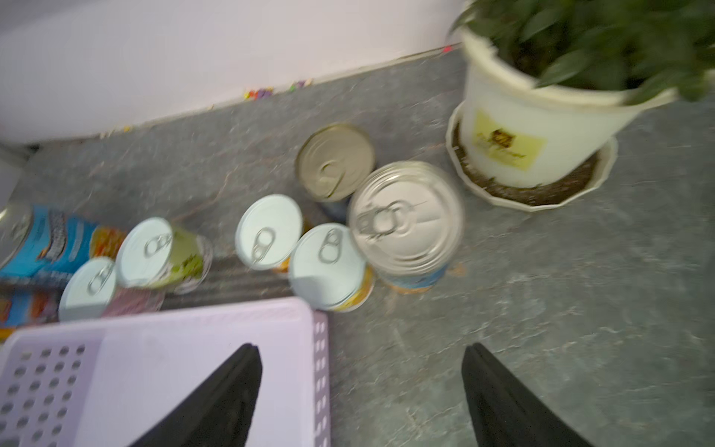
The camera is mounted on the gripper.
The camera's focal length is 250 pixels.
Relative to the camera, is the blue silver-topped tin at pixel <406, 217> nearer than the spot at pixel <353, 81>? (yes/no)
Yes
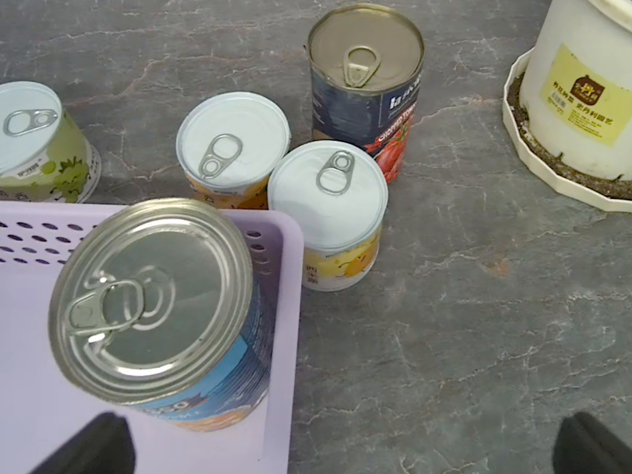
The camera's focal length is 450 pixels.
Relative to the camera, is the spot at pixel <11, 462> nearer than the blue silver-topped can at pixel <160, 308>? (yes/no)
No
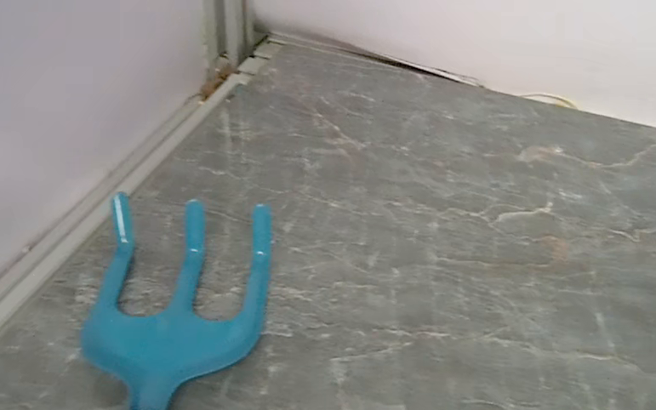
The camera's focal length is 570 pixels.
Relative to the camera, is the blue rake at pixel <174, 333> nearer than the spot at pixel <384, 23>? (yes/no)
Yes
